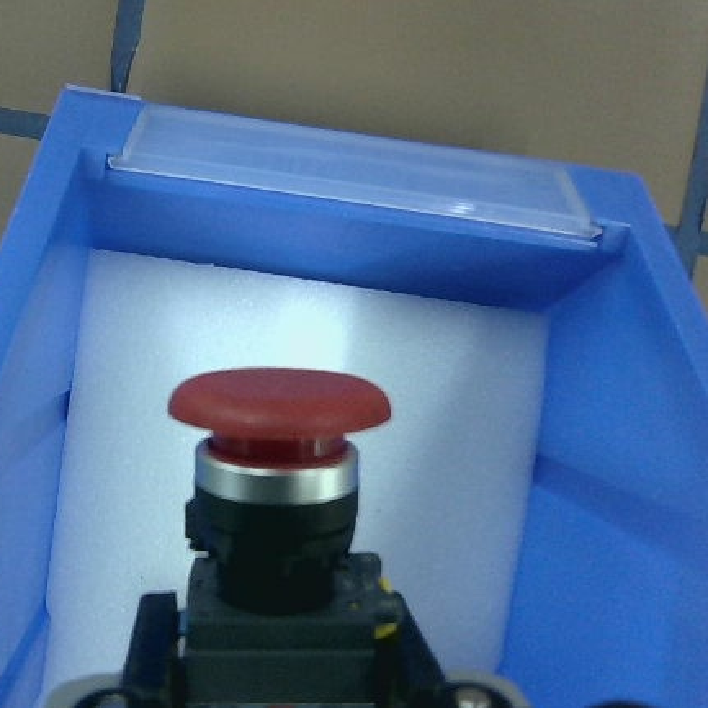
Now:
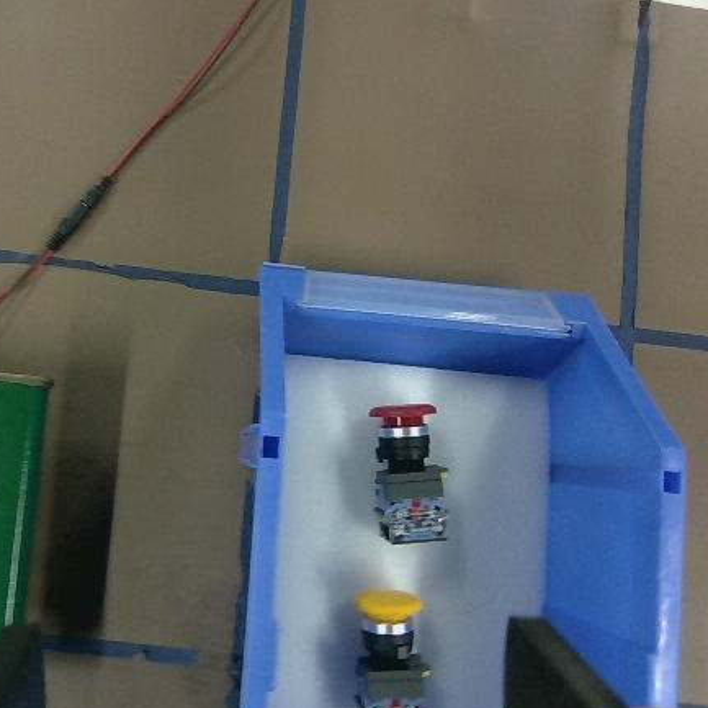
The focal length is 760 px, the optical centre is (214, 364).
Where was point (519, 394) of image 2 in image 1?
[498, 337]
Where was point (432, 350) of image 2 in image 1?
[354, 257]
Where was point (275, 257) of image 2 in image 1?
[120, 82]
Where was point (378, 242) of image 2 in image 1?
[295, 65]
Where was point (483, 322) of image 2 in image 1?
[449, 215]
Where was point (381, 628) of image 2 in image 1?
out of view
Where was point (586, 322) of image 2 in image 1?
[628, 224]
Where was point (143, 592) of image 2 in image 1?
out of view
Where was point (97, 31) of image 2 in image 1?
out of view
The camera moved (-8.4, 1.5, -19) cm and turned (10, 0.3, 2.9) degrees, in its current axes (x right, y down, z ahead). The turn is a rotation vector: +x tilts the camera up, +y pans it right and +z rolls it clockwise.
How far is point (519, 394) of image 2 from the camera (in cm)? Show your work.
In image 1: (498, 337)
Lens distortion: small
Without the rotation = (498, 337) rotated by (-10, -0.3, -2.9) degrees = (497, 456)
Parallax in y = 456 - 394 = 62 px
Pixels from centre = 456 - 364 = 92 px
Depth = (focal length * move down - pixels from centre * move ahead) / parallax = (760 * 1.5 - 92 * (-19)) / 62 = (1140 - (-1748)) / 62 = 2888 / 62 = 46.6 cm
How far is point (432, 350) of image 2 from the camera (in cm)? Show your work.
In image 1: (354, 257)
Lens distortion: small
Without the rotation = (354, 257) rotated by (-10, -0.3, -2.9) degrees = (346, 384)
Parallax in x = 346 - 432 = -86 px
Pixels from centre = 346 - 214 = 132 px
Depth = (focal length * move right - pixels from centre * move ahead) / parallax = (760 * (-8.4) - 132 * (-19)) / (-86) = (-6384 - (-2508)) / (-86) = -3876 / (-86) = 45.1 cm
